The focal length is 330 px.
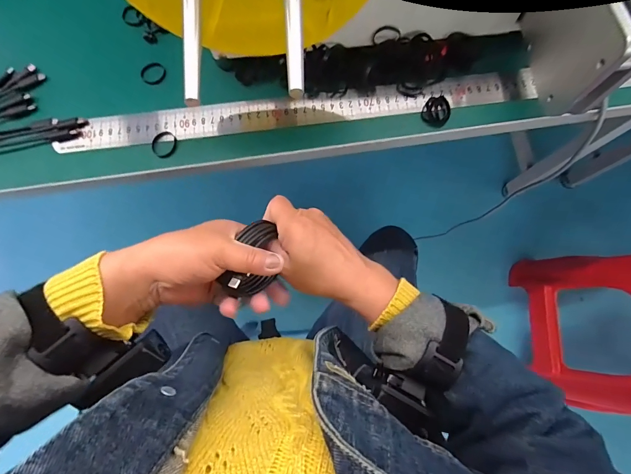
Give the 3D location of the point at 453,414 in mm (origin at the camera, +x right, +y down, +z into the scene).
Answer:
(108, 139, 257)

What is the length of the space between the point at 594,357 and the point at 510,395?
102.2cm

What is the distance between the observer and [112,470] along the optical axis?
123 mm

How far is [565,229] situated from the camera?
1000 millimetres

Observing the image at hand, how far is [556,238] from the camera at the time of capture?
1008 mm

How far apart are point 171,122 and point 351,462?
35.0 centimetres

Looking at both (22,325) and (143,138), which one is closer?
(22,325)

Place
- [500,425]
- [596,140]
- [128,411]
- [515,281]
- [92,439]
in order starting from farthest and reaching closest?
[515,281]
[596,140]
[500,425]
[128,411]
[92,439]

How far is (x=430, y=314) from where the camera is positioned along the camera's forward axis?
26.0 cm

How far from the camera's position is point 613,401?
0.712 m

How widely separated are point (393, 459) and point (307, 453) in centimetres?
3.9

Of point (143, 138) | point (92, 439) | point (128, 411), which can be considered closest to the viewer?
point (92, 439)

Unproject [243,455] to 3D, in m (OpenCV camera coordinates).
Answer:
(-0.036, 0.109, 0.163)

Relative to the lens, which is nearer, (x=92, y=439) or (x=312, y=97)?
(x=92, y=439)

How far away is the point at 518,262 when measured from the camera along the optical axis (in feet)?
3.471

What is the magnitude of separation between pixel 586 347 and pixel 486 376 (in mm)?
1057

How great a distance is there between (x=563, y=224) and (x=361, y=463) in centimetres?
116.1

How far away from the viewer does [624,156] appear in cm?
92.0

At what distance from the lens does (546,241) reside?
1035 millimetres

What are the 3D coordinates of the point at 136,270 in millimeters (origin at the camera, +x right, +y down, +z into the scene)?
(-127, 24, 232)

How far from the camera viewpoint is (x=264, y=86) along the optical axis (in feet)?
1.189

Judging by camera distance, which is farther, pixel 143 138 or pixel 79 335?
pixel 143 138

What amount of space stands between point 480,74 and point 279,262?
0.312 meters
